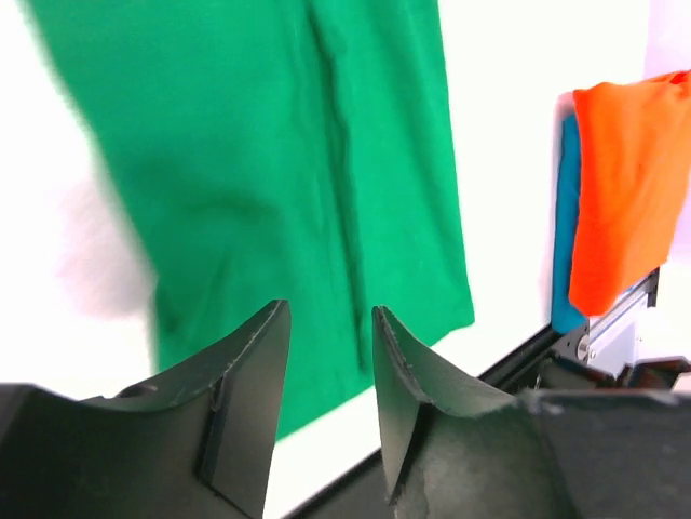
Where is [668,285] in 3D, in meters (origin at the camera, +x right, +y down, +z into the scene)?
(0.471, 0.031, 0.606)

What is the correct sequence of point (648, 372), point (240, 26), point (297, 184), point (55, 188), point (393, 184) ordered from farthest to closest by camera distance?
point (648, 372) → point (393, 184) → point (297, 184) → point (240, 26) → point (55, 188)

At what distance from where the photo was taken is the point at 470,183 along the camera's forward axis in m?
0.330

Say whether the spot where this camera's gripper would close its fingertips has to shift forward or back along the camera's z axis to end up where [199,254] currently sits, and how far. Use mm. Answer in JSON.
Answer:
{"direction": "forward", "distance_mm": 62}

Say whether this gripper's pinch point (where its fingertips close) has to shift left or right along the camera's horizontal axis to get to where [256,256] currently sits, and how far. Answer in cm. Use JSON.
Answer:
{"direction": "left", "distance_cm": 4.2}

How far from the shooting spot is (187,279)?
210 millimetres

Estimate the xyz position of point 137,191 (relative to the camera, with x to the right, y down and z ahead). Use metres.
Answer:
(-0.093, -0.033, 0.190)

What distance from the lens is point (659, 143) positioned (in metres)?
0.399

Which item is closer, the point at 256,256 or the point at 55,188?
the point at 55,188

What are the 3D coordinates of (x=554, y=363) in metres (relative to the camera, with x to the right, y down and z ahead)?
(0.216, 0.102, 0.431)

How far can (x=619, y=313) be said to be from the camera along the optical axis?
56.7 cm

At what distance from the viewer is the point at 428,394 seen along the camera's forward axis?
0.073 m

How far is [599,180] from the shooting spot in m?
0.373

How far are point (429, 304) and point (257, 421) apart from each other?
231 millimetres

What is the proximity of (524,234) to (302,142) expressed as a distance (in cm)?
24.5

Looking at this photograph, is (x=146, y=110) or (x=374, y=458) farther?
(x=374, y=458)

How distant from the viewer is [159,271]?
0.664ft

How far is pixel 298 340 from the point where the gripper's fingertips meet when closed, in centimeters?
11.2

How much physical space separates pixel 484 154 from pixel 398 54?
11.1 centimetres

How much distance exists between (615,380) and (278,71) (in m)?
0.400

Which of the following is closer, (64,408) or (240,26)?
(64,408)

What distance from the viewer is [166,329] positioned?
0.681ft

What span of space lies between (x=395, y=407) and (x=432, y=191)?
0.787ft

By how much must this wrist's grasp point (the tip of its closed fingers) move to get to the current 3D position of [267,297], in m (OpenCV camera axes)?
(-0.038, 0.002, 0.088)

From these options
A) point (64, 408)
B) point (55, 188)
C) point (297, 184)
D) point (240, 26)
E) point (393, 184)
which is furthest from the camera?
point (393, 184)

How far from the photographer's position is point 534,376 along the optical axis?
432mm

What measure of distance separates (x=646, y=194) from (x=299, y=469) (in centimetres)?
39.3
